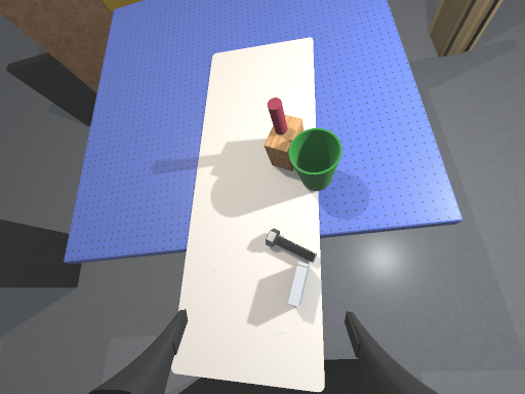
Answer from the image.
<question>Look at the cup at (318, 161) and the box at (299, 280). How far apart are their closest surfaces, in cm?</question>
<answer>11 cm</answer>
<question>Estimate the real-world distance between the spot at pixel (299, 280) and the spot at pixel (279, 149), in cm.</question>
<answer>19 cm</answer>
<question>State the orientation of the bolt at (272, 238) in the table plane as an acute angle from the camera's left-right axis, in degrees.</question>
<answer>28 degrees</answer>
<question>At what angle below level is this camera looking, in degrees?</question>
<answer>67 degrees</answer>
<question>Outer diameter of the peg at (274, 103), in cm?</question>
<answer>2 cm</answer>
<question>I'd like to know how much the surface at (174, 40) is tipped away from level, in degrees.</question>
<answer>0 degrees</answer>
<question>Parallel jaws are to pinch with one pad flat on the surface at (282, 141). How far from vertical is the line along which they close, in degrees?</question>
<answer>0 degrees</answer>
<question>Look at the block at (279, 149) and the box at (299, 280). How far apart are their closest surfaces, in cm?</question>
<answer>15 cm</answer>
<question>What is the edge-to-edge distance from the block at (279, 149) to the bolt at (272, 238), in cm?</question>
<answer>11 cm</answer>
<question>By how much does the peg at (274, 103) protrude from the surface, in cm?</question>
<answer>6 cm</answer>
